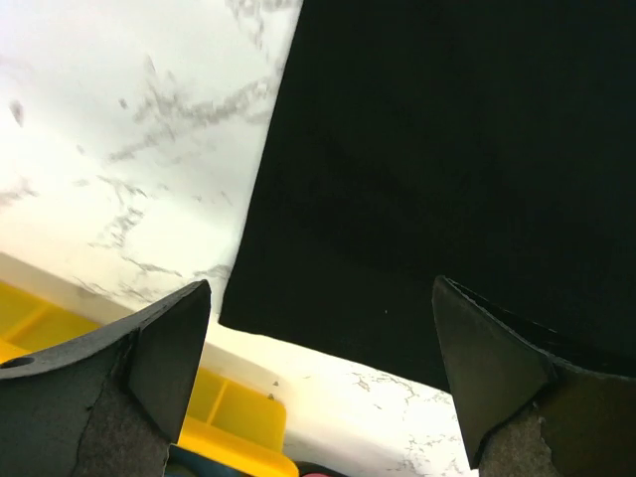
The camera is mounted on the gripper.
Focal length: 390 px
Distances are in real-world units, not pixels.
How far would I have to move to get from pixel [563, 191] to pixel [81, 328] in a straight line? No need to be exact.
~30 cm
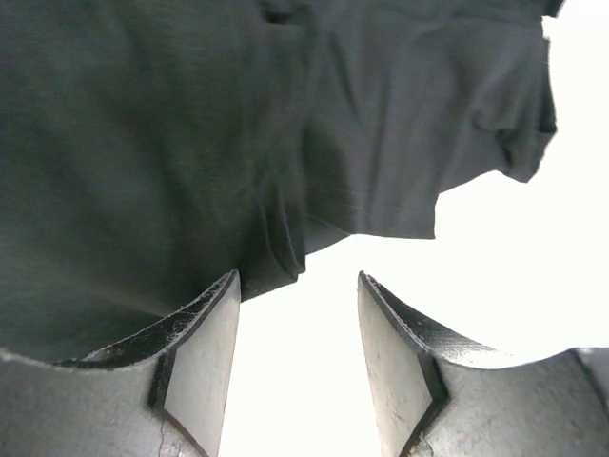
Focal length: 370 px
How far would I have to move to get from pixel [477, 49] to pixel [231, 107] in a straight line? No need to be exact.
~17 cm
